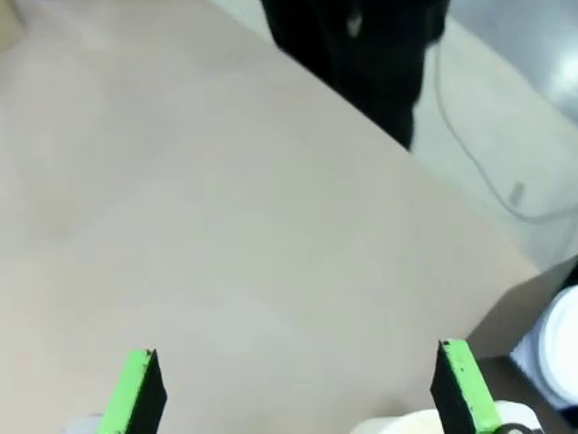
* **the spot at (294, 413) → the spot at (546, 85) length (inches):** 68.5
* **farther item, the spot at (546, 85) vs the spot at (127, 260):** spot at (546, 85)
* **the spot at (38, 181) z-depth (inches):** 19.5
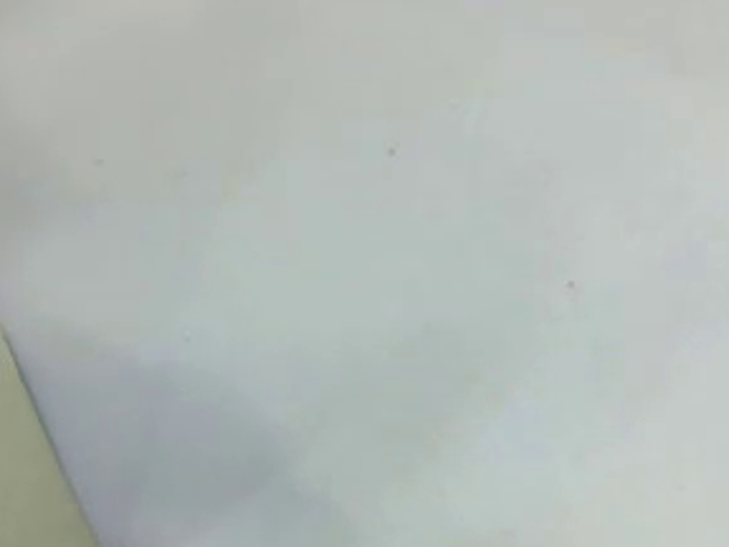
* **the spot at (155, 264) → the spot at (211, 127) length (inches):** 1.6
* **the spot at (497, 11) z-depth (inches):** 10.3
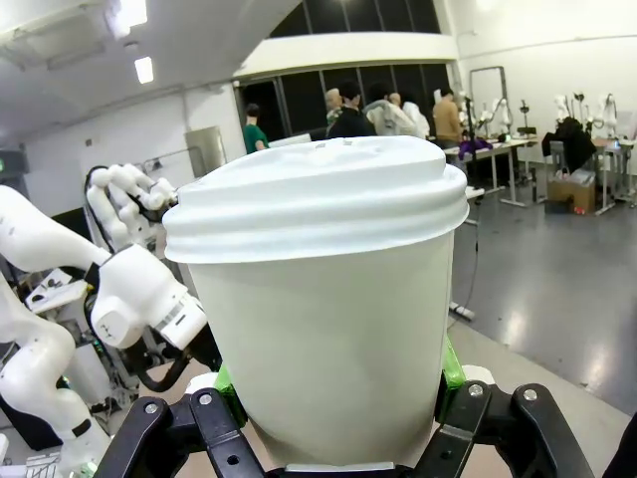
* **the spot at (397, 82) → the spot at (533, 312) length (inches):** 233.6
* **the spot at (570, 311) z-depth (inches):** 80.9
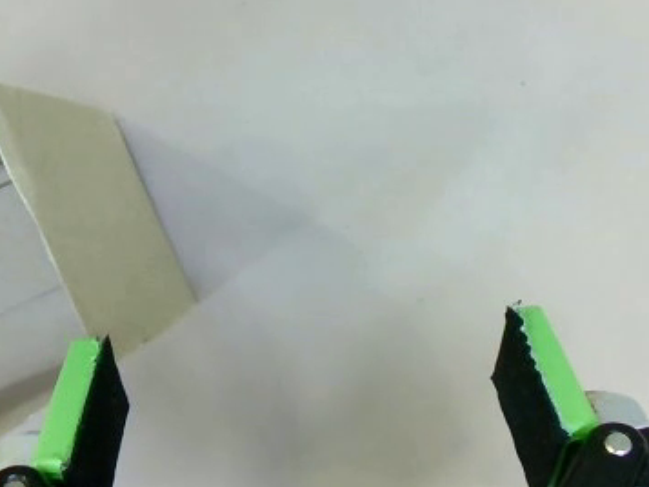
* **the spot at (489, 473) → the spot at (429, 284) length (inches):** 3.1
* **the spot at (399, 260) z-depth (inches):** 9.5
